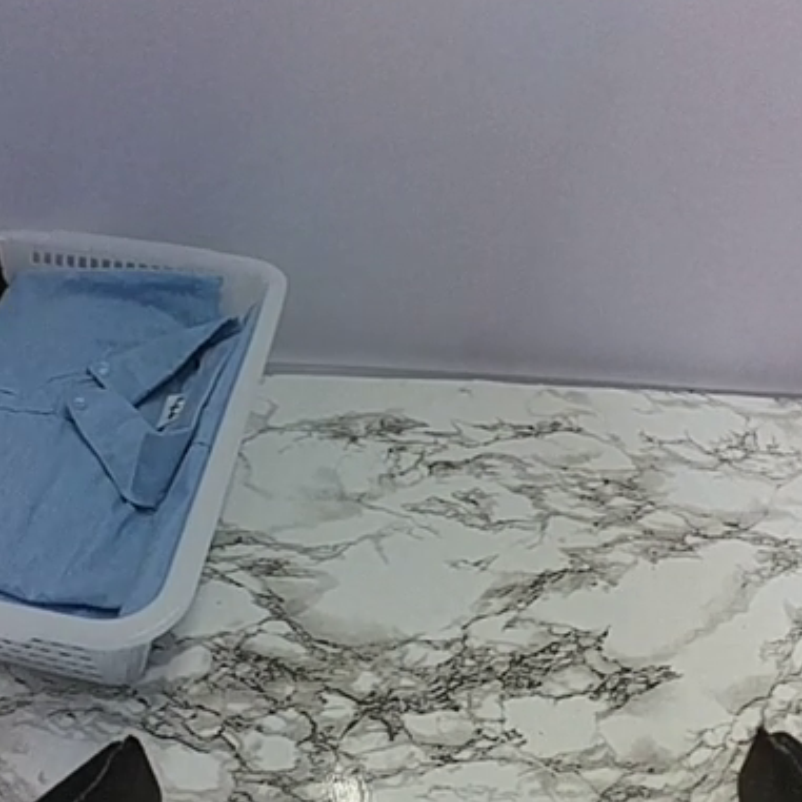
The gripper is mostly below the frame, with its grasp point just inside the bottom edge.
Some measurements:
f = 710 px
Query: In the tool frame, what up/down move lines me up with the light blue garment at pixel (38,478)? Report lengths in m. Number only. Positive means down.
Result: 0.099
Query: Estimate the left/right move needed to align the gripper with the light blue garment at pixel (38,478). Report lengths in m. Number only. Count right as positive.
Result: -0.240
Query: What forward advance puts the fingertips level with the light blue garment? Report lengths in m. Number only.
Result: 0.261
